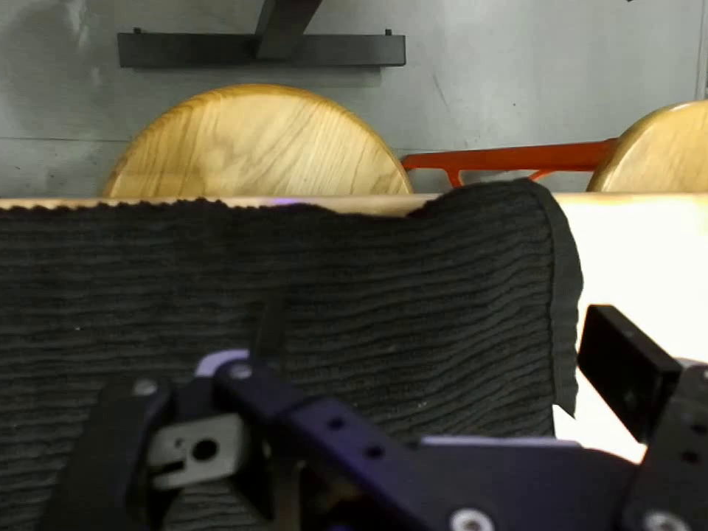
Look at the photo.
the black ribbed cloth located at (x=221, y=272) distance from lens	20.4 cm
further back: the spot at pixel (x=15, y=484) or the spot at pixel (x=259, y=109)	the spot at pixel (x=259, y=109)
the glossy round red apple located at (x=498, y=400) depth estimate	not in view
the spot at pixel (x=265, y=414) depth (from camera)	9.8 cm
